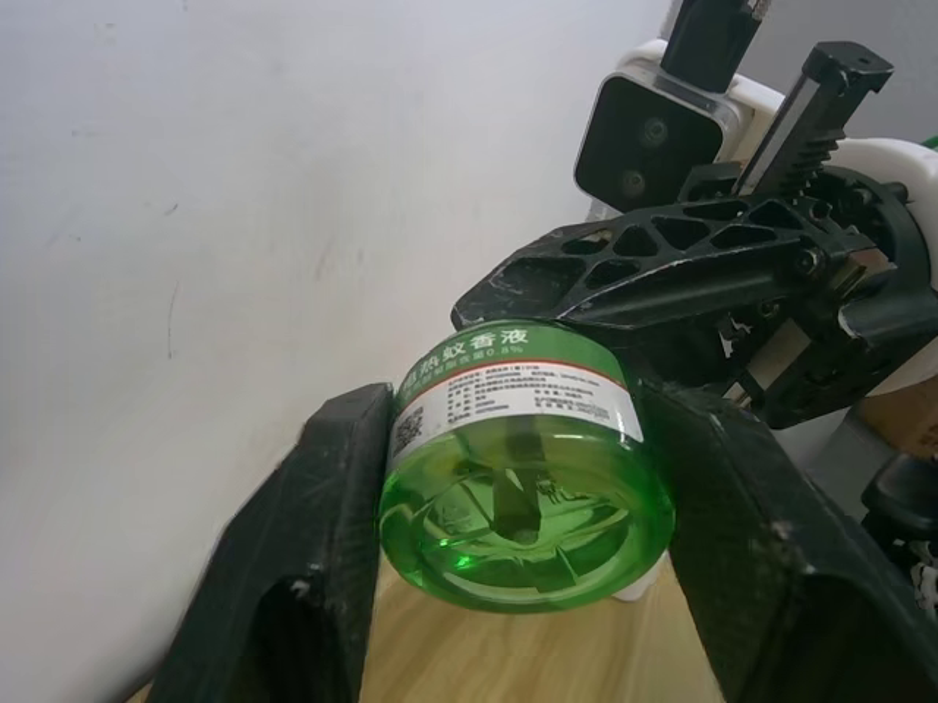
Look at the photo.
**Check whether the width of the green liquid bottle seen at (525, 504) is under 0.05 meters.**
yes

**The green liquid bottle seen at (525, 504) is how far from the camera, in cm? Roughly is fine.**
Its depth is about 8 centimeters.

